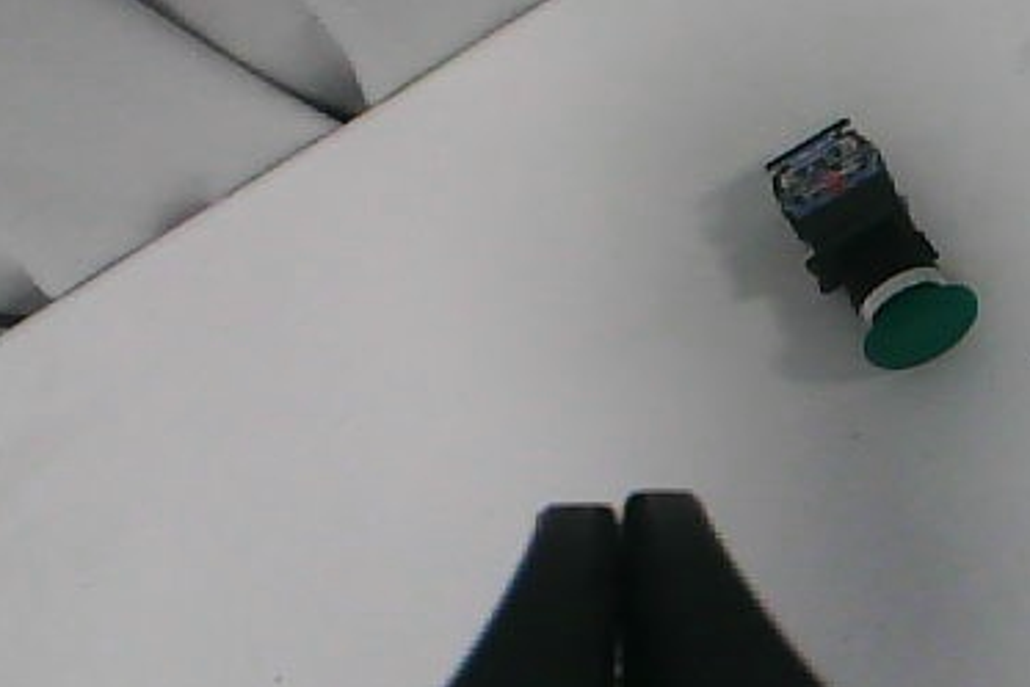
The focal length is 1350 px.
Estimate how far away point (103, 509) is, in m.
0.51
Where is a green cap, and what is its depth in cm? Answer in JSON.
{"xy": [929, 315], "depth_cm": 41.2}
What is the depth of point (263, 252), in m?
0.53
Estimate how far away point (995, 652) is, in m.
0.39
